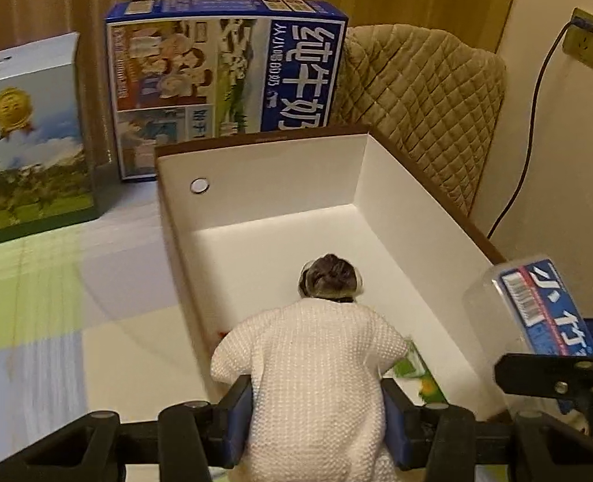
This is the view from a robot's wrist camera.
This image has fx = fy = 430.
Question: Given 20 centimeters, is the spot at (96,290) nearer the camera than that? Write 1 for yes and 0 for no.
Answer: 0

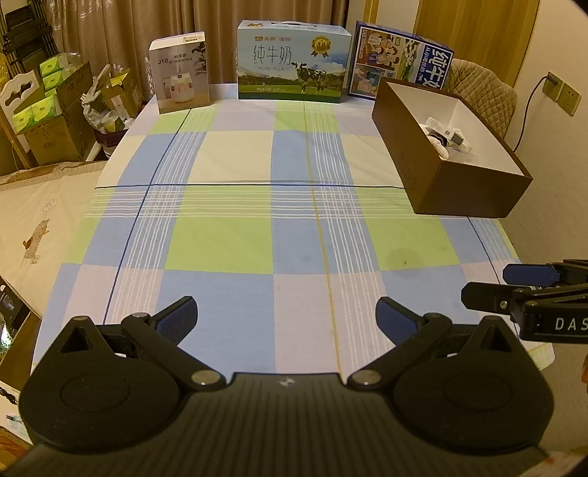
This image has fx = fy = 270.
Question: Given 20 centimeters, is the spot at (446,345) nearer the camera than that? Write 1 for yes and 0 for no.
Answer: 1

